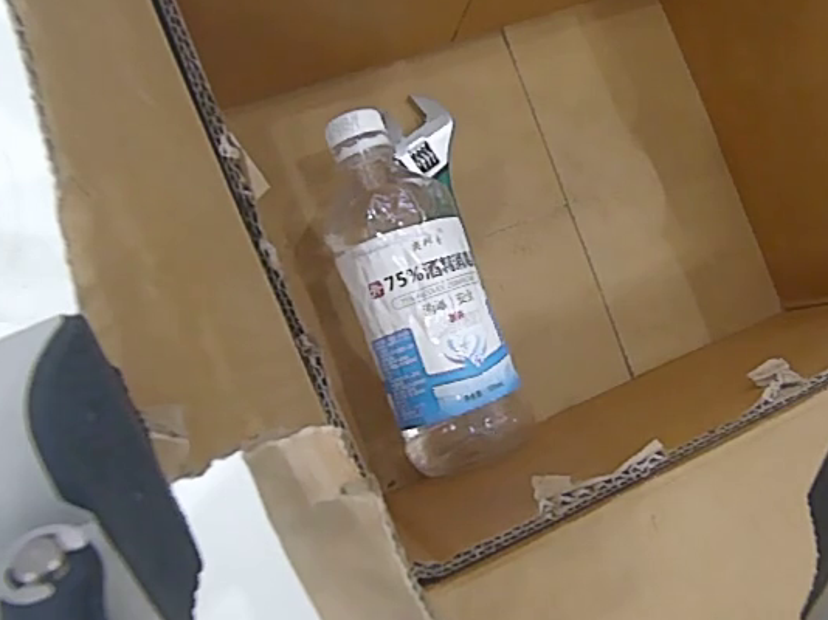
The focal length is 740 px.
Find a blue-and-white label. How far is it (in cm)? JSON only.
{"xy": [419, 292], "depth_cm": 34.7}
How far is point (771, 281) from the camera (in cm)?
47.4
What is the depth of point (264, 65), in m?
0.358
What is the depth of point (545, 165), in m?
0.439
